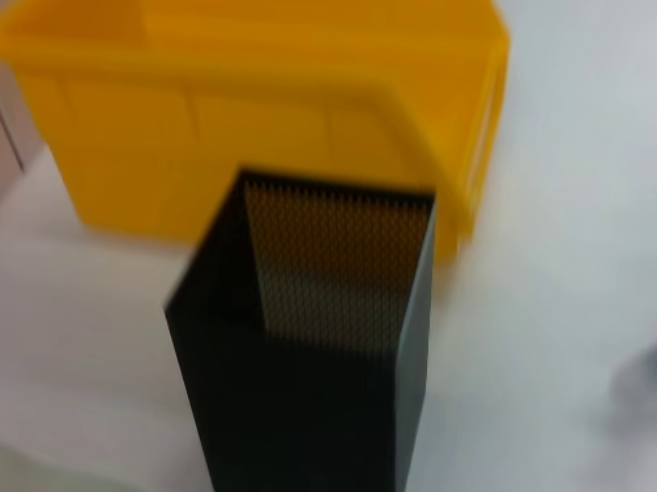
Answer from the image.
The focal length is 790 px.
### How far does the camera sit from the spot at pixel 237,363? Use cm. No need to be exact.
The camera is 24 centimeters from the spot at pixel 237,363.

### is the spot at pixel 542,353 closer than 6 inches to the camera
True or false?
False

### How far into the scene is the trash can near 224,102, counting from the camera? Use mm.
Estimated at 334 millimeters.

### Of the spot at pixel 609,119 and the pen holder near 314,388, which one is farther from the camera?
The spot at pixel 609,119 is more distant.

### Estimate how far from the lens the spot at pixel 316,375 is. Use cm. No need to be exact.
Somewhere near 24 centimeters.

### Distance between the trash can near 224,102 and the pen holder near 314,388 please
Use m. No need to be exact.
0.14 meters or so.

